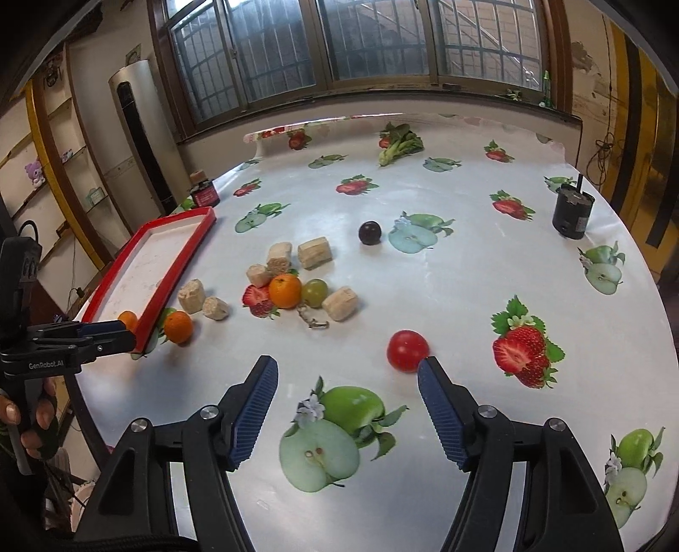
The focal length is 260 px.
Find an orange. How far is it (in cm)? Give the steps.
Pixel: (286, 286)
Edge pixels: (285, 273), (285, 308)
Apparent size = 308 − 273 = 35 px
Real size ≈ 3.4 cm
Distance from the camera = focal length × real size / apparent size = 260 × 3.4 / 35 = 25.3 cm
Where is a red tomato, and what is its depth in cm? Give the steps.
Pixel: (408, 347)
Edge pixels: (393, 367), (419, 334)
Apparent size = √((419 − 393)² + (367 − 334)²) = 42 px
Real size ≈ 3.1 cm
Distance from the camera = focal length × real size / apparent size = 260 × 3.1 / 42 = 19.2 cm
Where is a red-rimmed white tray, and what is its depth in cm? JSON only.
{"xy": [140, 282], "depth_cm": 34.5}
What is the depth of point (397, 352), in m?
0.184
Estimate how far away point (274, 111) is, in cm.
128.4
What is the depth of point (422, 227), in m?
0.318
